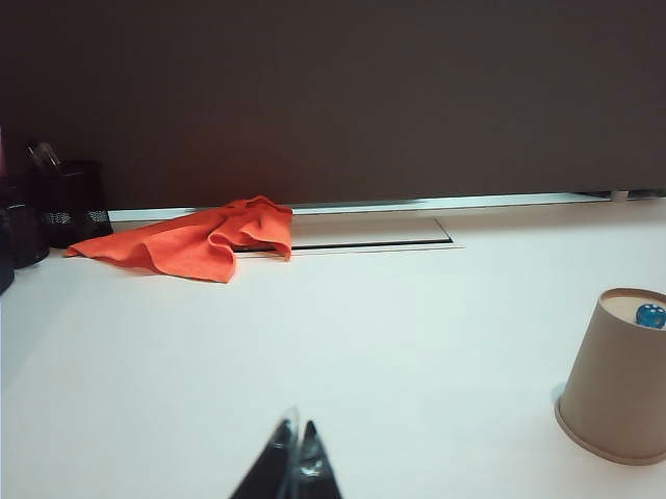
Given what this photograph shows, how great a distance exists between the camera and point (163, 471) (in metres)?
0.299

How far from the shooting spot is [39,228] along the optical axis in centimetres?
58.8

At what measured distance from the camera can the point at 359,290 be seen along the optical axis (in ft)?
1.675

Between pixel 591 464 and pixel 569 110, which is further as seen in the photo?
pixel 569 110

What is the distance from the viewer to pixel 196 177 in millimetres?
681

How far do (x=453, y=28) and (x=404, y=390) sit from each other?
1.600 feet

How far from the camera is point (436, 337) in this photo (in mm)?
428

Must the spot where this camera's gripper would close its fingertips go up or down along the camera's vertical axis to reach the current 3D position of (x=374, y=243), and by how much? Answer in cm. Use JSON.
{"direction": "up", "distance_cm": 4.7}

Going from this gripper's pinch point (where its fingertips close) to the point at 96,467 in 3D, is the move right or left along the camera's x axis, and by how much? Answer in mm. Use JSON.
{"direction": "left", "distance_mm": 147}

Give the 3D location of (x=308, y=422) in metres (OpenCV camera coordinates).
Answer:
(-0.024, 0.122, 0.335)

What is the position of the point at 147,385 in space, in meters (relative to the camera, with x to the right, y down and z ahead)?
(-0.153, 0.106, 0.374)

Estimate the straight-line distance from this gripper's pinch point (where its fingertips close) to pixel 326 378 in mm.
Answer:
290

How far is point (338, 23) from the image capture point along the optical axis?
61.0cm

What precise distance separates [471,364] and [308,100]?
1.388 ft

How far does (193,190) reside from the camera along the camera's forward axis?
27.16 inches

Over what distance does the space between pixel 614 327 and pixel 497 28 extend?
0.487 meters

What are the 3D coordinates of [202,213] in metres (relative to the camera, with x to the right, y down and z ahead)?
(-0.196, -0.052, 0.666)

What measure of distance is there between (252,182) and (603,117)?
0.522 metres

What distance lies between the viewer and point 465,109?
673 mm

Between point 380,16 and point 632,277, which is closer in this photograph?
point 632,277

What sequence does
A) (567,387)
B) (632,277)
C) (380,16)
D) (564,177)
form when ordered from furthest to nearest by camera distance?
1. (564,177)
2. (380,16)
3. (632,277)
4. (567,387)

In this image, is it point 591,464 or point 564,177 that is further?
point 564,177

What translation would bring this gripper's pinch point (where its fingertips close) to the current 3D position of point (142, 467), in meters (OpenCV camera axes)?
(-0.118, 0.100, 0.207)

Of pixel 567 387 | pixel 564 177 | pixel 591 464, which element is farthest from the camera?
pixel 564 177

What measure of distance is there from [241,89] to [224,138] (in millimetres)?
71

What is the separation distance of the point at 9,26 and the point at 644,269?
81.4 cm

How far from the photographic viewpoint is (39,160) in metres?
0.617
